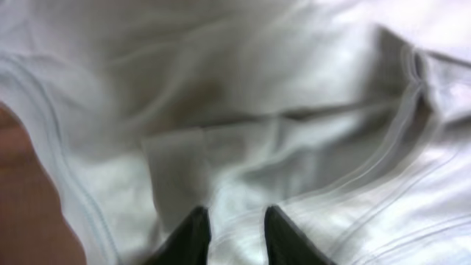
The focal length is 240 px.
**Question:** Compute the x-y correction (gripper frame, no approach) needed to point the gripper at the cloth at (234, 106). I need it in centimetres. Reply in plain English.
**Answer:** The in-plane displacement from the gripper axis to the cloth at (234, 106) amounts to 0.1 centimetres to the left and 3.1 centimetres up.

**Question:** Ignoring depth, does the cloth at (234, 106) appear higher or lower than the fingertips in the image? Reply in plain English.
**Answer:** The cloth at (234, 106) is higher in the image.

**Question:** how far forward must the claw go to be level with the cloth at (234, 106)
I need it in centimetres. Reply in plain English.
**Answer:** The cloth at (234, 106) lies ahead of the gripper tips, along the gripper axis, by 4.3 centimetres.

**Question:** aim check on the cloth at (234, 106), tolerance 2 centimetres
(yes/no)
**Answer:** no

